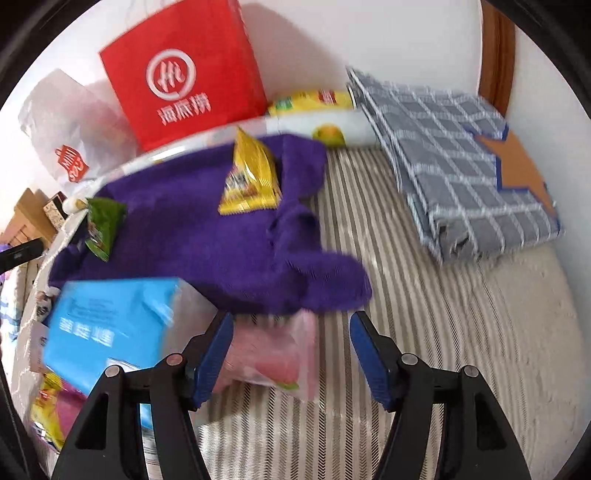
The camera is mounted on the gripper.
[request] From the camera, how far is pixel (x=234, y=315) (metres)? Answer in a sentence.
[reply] Relative to the camera, pixel (x=234, y=315) sits at a depth of 0.157m.
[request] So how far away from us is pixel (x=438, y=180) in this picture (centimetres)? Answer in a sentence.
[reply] Along the camera's viewing axis, pixel (x=438, y=180) is 15.5cm out.
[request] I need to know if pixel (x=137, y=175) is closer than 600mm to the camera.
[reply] Yes
